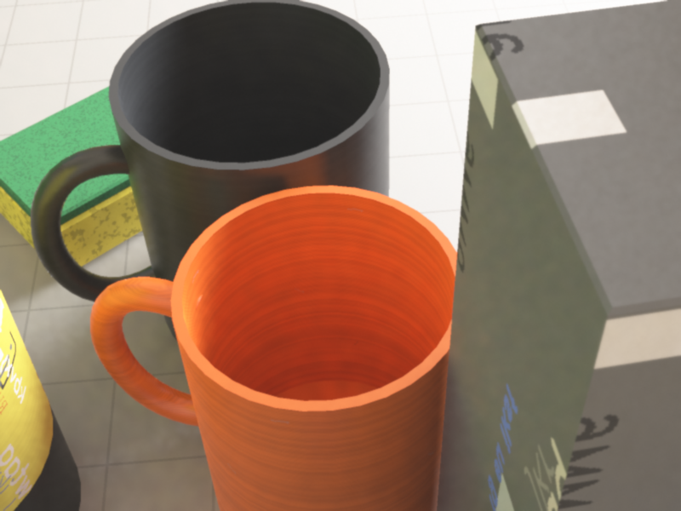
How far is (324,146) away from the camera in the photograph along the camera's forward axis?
29.8 centimetres

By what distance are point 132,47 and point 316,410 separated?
158mm

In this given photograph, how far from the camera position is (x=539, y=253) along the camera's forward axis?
16.1 centimetres

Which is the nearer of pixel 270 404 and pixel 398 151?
pixel 270 404

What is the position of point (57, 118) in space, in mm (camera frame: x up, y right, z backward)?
(59, -122, -426)

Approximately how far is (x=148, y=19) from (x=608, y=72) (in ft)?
1.334

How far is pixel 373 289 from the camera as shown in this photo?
320 millimetres

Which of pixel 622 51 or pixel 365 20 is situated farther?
pixel 365 20

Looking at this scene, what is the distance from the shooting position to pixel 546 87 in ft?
0.546

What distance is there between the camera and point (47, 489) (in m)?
0.305

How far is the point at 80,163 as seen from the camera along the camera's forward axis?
318mm

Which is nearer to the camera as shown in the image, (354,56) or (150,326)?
(354,56)

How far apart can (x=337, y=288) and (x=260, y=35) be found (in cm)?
10.3

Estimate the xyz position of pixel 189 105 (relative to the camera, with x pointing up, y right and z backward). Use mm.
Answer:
(57, -57, -372)

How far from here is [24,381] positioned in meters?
0.283

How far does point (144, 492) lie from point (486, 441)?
15.8cm

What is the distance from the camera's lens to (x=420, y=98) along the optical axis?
0.480m
